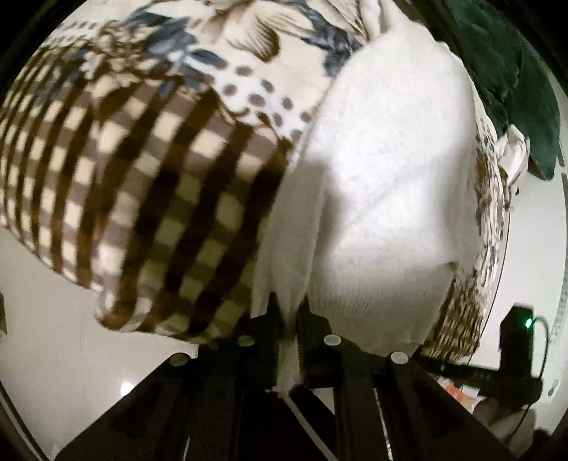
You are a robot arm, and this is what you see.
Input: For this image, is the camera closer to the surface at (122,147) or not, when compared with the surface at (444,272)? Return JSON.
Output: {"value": true}
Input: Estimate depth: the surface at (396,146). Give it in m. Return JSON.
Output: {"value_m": 0.159}
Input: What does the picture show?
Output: A dark gripper reaches toward a pale cloth lying on a surface covered in brown checked and floral fabric, with a dark green cloth and another dark device at the right.
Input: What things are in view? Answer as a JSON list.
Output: ["pale cloth", "brown and cream checked fabric", "floral fabric", "dark green cloth", "black gripper jaws", "dark device at the right edge", "pale floor"]
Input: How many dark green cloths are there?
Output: Just one
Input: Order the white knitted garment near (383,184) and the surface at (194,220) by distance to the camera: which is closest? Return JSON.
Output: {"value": "surface at (194,220)"}
